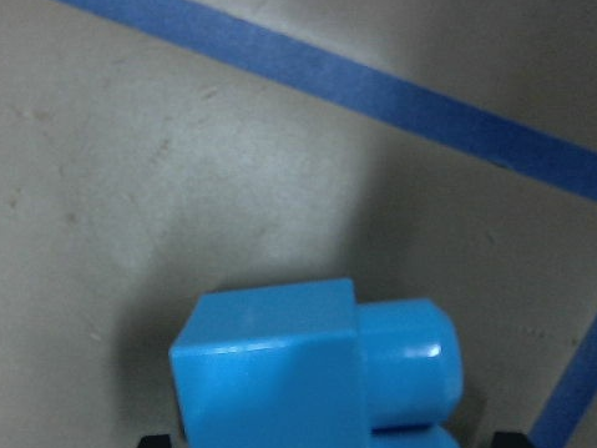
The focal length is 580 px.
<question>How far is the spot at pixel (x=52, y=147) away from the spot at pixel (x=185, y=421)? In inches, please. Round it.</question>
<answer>roughly 3 in</answer>
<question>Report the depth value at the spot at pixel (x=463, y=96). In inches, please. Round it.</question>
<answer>roughly 5 in</answer>
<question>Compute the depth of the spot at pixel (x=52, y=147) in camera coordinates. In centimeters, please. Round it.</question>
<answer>roughly 14 cm</answer>
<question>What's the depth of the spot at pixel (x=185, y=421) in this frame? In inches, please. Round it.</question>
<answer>roughly 4 in</answer>
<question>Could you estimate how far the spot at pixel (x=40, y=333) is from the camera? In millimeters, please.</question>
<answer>roughly 154 mm</answer>
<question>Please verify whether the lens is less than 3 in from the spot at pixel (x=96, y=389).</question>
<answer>no</answer>
